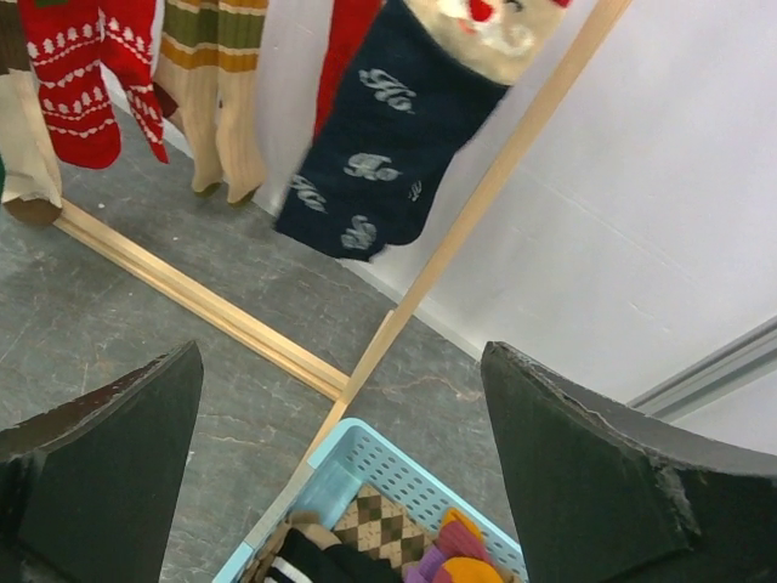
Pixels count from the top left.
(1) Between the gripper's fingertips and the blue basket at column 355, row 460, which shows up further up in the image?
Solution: The gripper's fingertips.
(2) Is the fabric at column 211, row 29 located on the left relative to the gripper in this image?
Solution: Yes.
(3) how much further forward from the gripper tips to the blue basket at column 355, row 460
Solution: 11.6 cm.
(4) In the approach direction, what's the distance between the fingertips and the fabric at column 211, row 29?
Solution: 40.2 cm.
